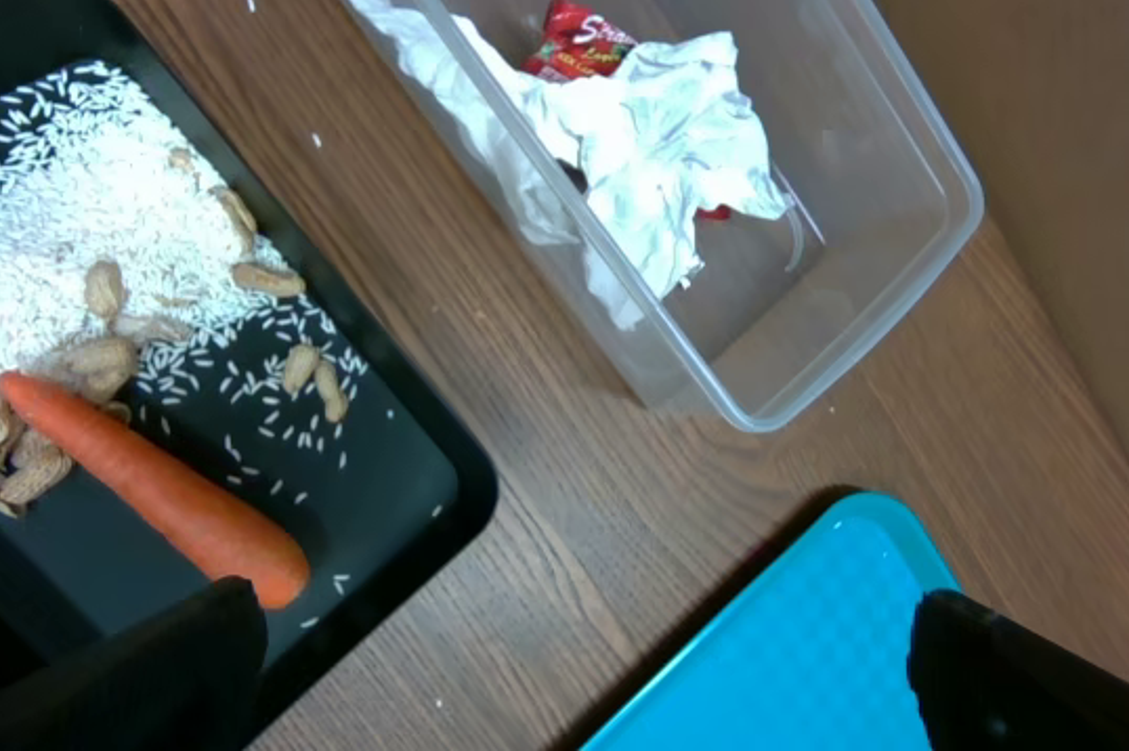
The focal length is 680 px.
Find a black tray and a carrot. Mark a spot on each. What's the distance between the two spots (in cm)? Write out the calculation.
Black tray: at (72, 571), depth ≈ 26.8 cm
Carrot: at (225, 538), depth ≈ 26.4 cm
Gap in the image plane ≈ 6.5 cm
Depth gap = 26.8 - 26.4 = 0.4 cm
Total distance = sqrt(gap in the image plane^2 + depth gap^2) = sqrt(6.5^2 + 0.4^2) = 6.5 cm
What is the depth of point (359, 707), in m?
0.30
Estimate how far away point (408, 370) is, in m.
0.31
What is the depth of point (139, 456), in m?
0.26
